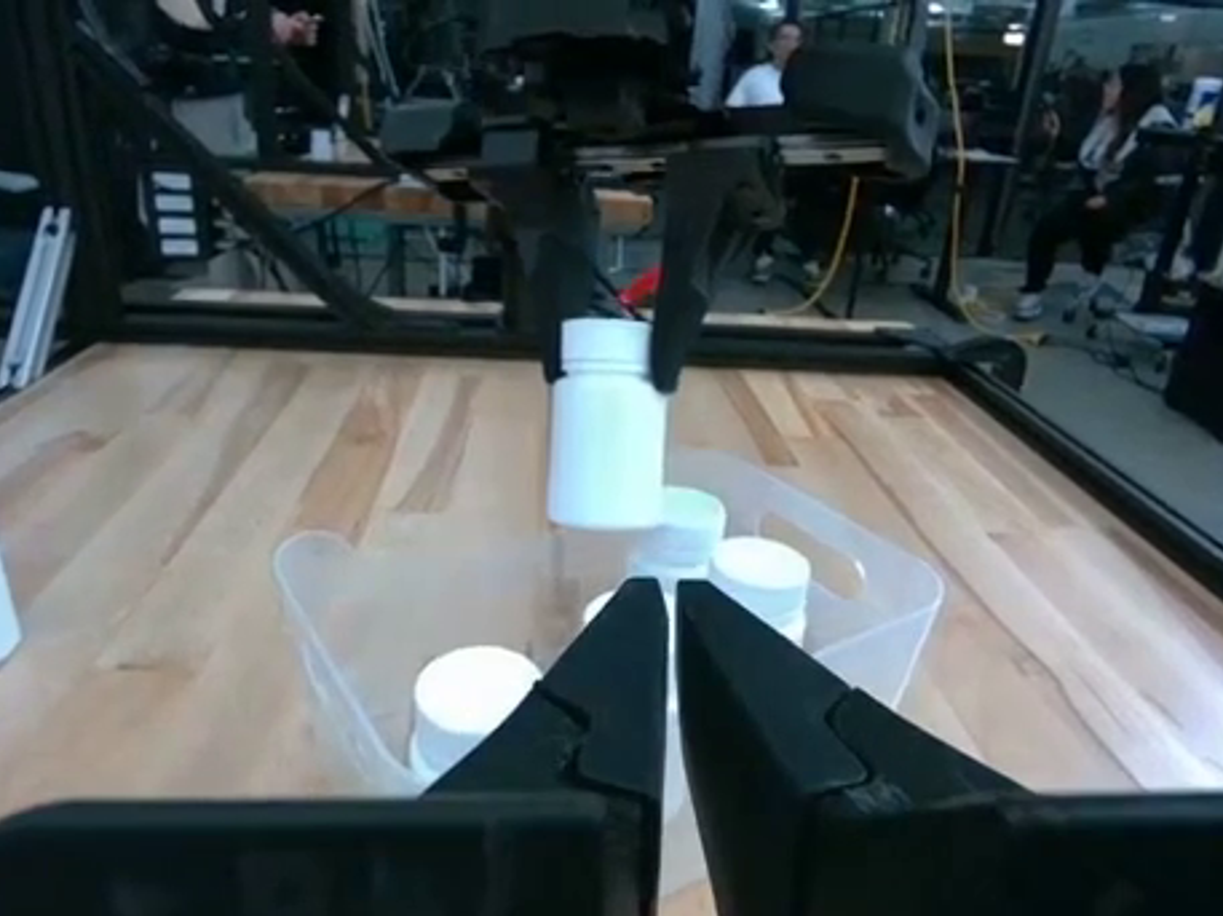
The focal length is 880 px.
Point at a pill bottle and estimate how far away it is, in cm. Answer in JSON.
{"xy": [761, 574], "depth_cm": 30.0}
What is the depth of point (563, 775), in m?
0.061
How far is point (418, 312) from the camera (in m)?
0.781
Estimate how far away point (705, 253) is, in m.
0.286
